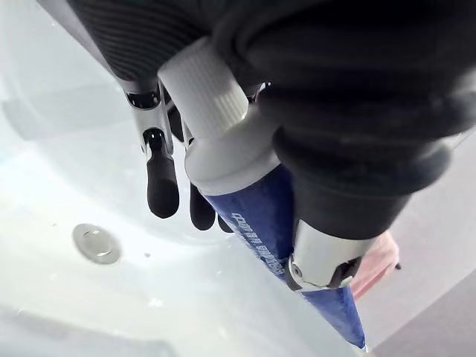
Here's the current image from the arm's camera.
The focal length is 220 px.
- estimated width of the white cap at pixel (209,98): 0.02 m
